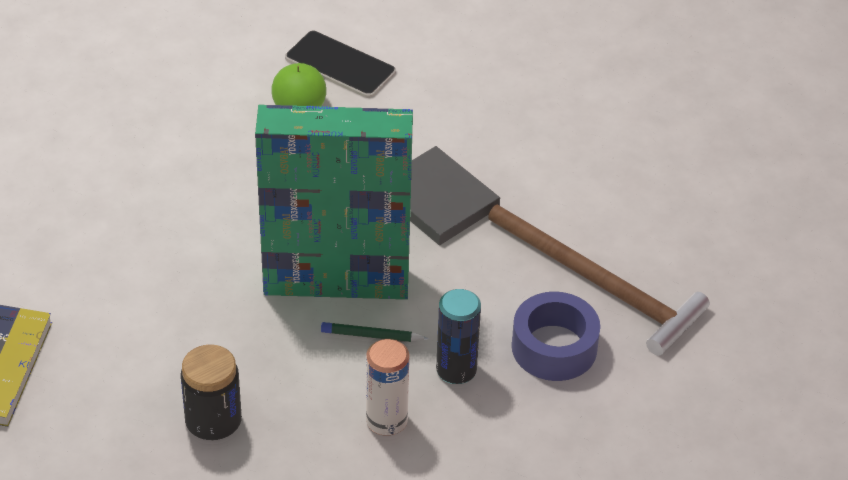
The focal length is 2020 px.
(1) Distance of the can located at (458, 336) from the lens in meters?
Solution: 2.54 m
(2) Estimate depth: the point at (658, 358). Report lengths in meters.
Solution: 2.65 m
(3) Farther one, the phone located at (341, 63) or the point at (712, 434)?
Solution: the phone located at (341, 63)
